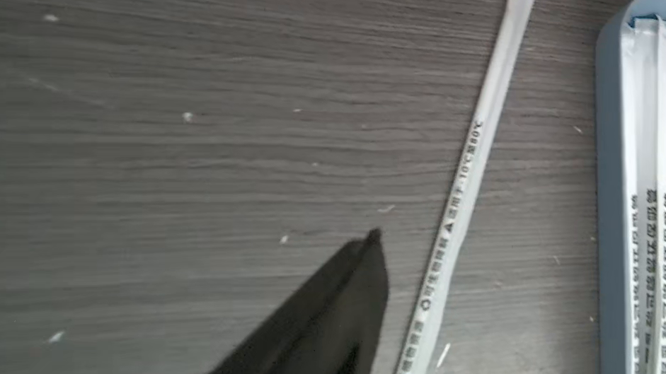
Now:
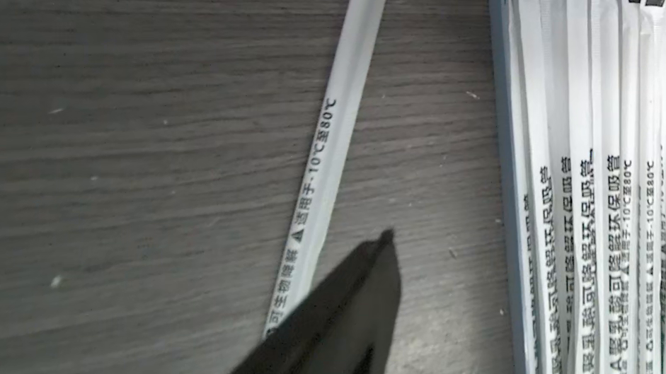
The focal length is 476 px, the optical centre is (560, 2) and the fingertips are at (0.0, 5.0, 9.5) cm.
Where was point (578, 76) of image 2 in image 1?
[664, 122]
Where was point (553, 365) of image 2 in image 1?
[635, 369]
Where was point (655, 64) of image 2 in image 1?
out of view
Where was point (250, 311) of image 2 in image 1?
[408, 285]
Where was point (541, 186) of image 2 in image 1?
[631, 211]
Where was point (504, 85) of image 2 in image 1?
[608, 123]
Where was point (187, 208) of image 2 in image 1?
[372, 196]
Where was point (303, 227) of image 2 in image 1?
[452, 221]
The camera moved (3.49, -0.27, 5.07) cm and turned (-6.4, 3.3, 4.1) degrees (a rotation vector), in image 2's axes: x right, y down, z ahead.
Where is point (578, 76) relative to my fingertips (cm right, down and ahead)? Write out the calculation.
Same point in image 1: (664, 122)
Lens distortion: small
With the camera's turn undone = (664, 122) rotated by (6.4, -3.3, -4.1) degrees = (640, 59)
Shift in x = 640 - 578 = 62 px
Pixels from centre = 640 - 560 = 80 px
Depth = (focal length · move right - pixels from centre · move ahead) / shift = (476 · 3.49 - 80 · 5.07) / 62 = (1661.24 - 405.6) / 62 = 1255.64 / 62 = 20.3 cm
Right of the camera ≈ 0.8 cm
Down from the camera ≈ 2.9 cm
From the fingertips = (right, down, depth) - fingertips = (0.8, 2.9, 20.3) - (0.0, 5.0, 9.5) = (0.8, -2.1, 10.8) cm
Between the fingers? no
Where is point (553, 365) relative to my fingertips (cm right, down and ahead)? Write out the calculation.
Same point in image 1: (635, 369)
Lens distortion: small
With the camera's turn undone = (635, 369) rotated by (6.4, -3.3, -4.1) degrees = (625, 283)
Shift in y = 283 - 365 = -82 px
Pixels from centre = 283 - 2 = 281 px
Depth = (focal length · move down - pixels from centre · move ahead) / shift = (476 · (-0.27) - 281 · 5.07) / (-82) = (-128.52 - 1424.67) / (-82) = -1553.19 / (-82) = 18.9 cm
Right of the camera ≈ -0.3 cm
Down from the camera ≈ 13.6 cm
From the fingertips = (right, down, depth) - fingertips = (-0.3, 13.6, 18.9) - (0.0, 5.0, 9.5) = (-0.3, 8.6, 9.4) cm
Between the fingers? no
